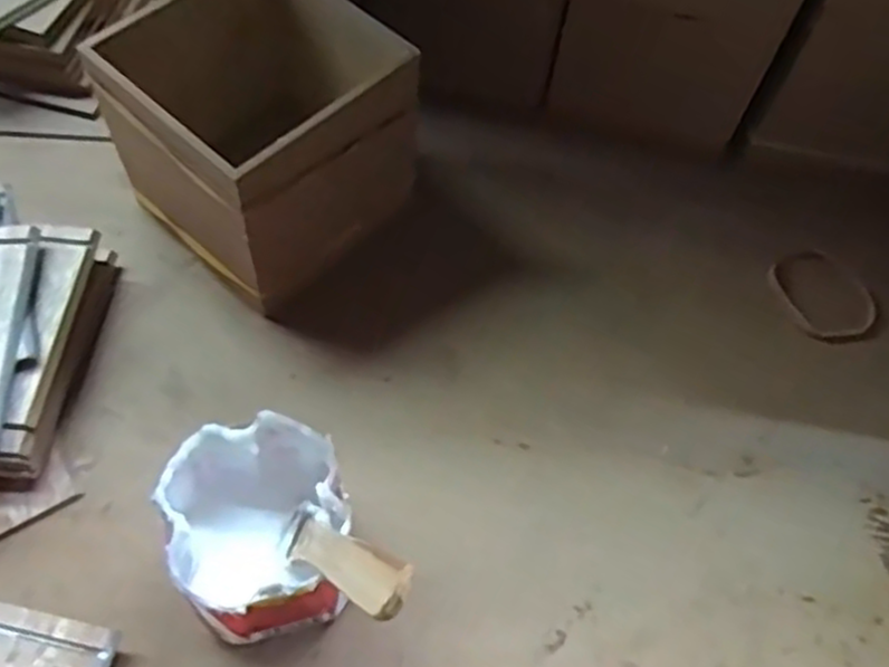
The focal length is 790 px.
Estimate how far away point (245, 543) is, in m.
0.286
